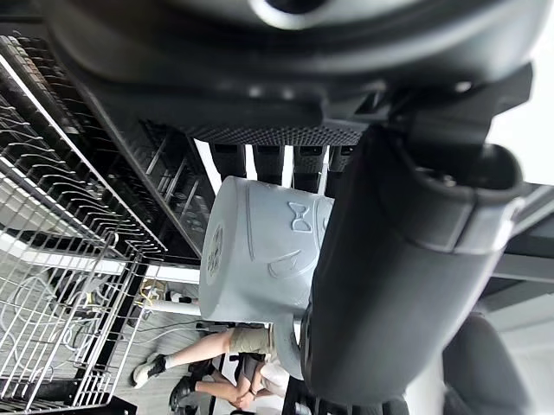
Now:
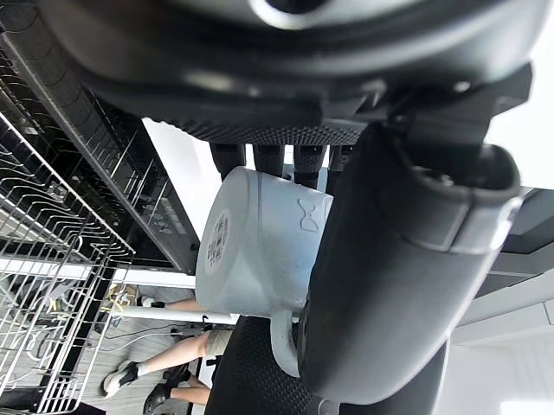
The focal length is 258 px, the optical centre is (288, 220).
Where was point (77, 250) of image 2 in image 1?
[113, 246]
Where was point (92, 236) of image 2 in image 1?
[127, 233]
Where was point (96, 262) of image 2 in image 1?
[130, 258]
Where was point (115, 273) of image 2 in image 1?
[148, 270]
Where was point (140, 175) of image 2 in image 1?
[173, 174]
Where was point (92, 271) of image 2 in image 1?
[126, 267]
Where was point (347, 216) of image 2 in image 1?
on the gripper
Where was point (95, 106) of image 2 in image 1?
hidden
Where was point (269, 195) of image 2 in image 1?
moved
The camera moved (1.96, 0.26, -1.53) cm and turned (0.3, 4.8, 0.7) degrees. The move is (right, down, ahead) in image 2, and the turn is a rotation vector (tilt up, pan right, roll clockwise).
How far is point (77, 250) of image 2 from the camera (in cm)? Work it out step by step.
Same point in image 1: (113, 246)
Lens distortion: small
Without the rotation = (113, 246) rotated by (-0.3, -4.8, -0.7) degrees = (80, 251)
Parallax in x = 80 − 77 = 3 px, too small to triangulate
Estimated depth ≈ 56.9 cm
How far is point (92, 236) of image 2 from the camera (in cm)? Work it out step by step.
Same point in image 1: (127, 233)
Lens distortion: small
Without the rotation = (127, 233) rotated by (-0.3, -4.8, -0.7) degrees = (95, 237)
Parallax in x = 95 − 92 = 3 px, too small to triangulate
Estimated depth ≈ 56.0 cm
